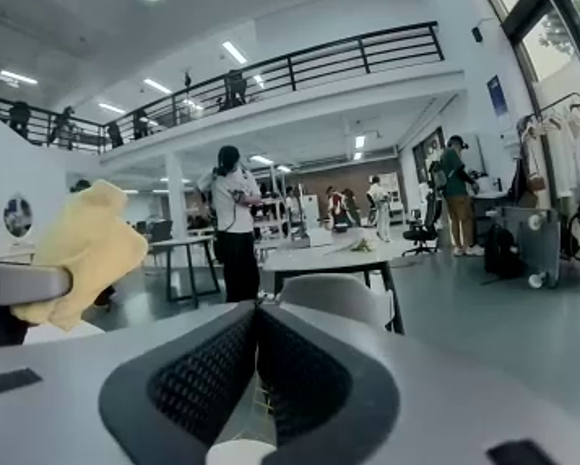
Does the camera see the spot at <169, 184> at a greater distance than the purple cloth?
I don't see a purple cloth.
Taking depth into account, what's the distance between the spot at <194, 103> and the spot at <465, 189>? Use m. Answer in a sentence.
Measured point to point, the spot at <194, 103> and the spot at <465, 189> are 5.03m apart.
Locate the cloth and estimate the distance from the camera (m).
<82, 251>, 0.18m
